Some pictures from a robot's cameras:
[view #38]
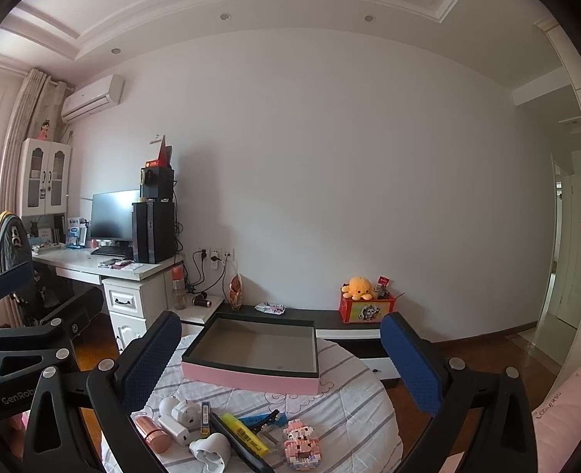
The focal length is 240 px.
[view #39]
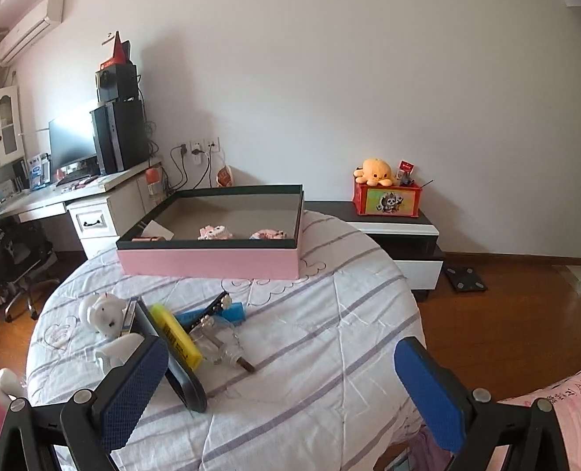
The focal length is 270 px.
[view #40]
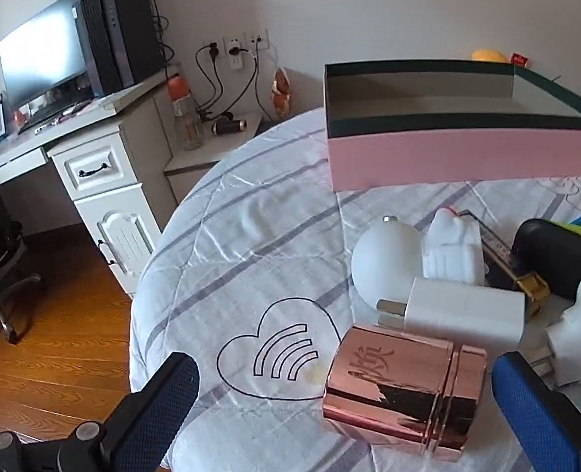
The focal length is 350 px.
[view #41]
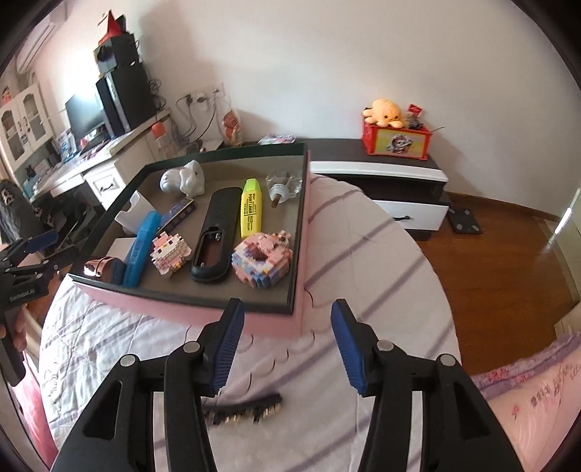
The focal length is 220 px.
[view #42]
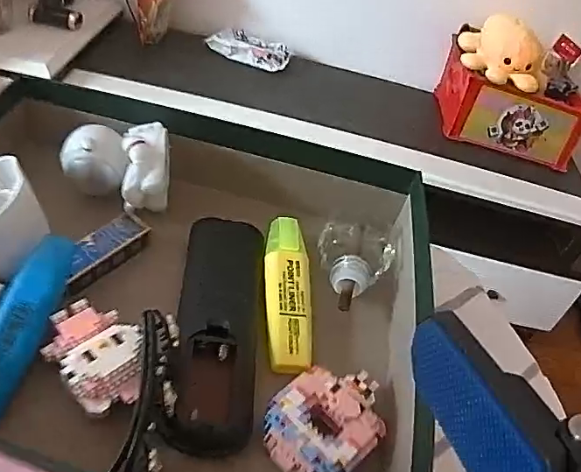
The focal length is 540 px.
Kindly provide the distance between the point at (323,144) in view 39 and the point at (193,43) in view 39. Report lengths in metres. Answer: Looks like 0.94 metres.
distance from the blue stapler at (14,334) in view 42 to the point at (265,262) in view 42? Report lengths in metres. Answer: approx 0.15 metres
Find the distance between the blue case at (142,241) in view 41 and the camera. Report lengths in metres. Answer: I'd say 0.23 metres.
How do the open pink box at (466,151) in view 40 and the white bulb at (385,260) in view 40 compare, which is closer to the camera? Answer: It's the white bulb.
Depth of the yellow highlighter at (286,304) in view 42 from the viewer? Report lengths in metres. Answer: Roughly 0.30 metres from the viewpoint.
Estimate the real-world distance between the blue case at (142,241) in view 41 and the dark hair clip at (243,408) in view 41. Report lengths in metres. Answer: About 0.21 metres.
